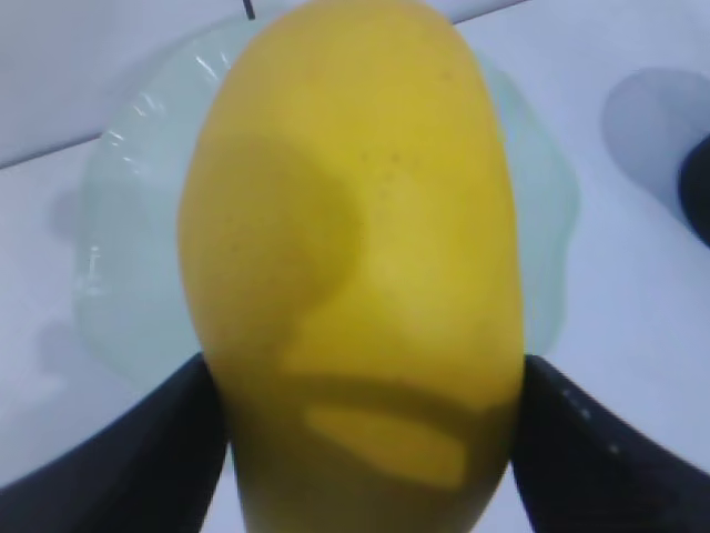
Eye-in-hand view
For the log: distance between the spot at (48,366) and the spot at (595,22)?
Options: 0.688 m | 0.349 m
=> 0.349 m
Tell me the distance from the viewpoint to the spot at (111,259).
Options: 0.141 m | 0.243 m
=> 0.243 m
What's the depth of the spot at (595,22) in this frame?
Options: 0.320 m | 0.579 m
=> 0.320 m
Give me the direct distance from the spot at (432,319) to the spot at (627,297).
Options: 0.120 m | 0.451 m | 0.062 m | 0.232 m
=> 0.232 m
the spot at (48,366) further from lens than the spot at (432,319)
Options: Yes | No
=> Yes
Please estimate how far the spot at (111,259) lies from the spot at (446,262).
Options: 0.205 m | 0.315 m
=> 0.205 m
